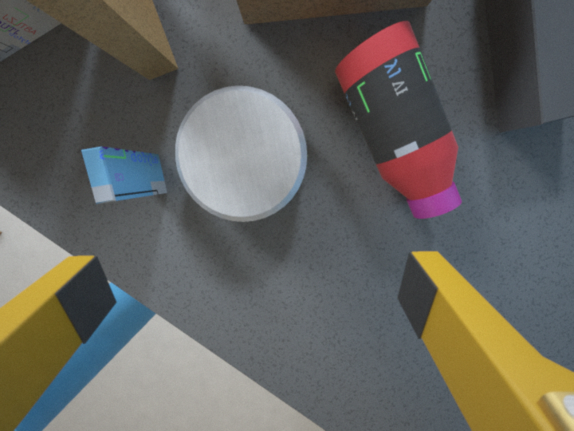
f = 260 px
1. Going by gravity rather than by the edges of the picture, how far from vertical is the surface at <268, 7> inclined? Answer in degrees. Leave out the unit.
0
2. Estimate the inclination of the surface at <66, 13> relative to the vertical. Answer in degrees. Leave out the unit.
0
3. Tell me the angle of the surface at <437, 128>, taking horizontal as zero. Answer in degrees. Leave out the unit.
18
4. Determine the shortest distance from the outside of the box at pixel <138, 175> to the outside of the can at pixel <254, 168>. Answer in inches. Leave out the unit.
1.0
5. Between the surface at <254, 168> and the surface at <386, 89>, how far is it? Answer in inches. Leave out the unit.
3.4
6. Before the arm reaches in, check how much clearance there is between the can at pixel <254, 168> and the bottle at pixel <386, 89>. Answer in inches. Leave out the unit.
1.4
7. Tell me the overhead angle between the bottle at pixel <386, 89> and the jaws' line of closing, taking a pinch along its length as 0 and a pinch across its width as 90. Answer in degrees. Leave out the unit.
64
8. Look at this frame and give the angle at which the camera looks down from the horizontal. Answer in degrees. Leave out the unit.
81
